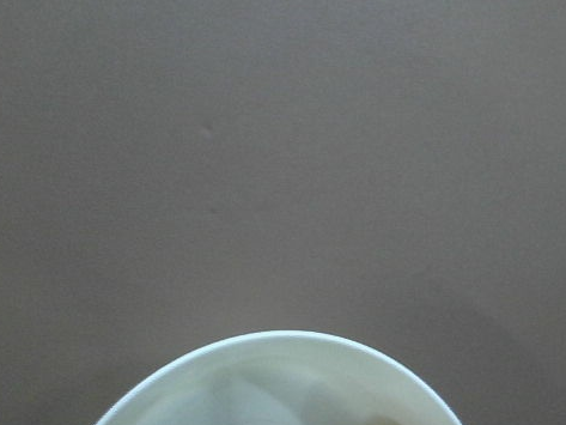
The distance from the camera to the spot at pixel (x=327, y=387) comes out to 184mm.
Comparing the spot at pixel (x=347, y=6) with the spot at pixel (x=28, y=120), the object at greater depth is the spot at pixel (x=347, y=6).
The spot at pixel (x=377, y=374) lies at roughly 163mm from the camera.
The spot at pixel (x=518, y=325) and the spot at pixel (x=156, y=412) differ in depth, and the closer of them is the spot at pixel (x=156, y=412).
